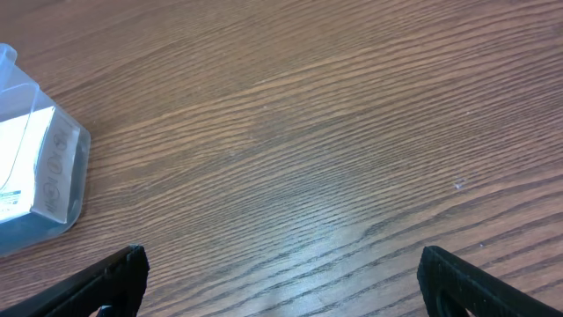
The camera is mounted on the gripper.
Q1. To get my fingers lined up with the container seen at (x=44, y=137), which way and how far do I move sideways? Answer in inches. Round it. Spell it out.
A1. left eight inches

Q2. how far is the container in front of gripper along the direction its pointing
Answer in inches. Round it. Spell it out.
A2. six inches

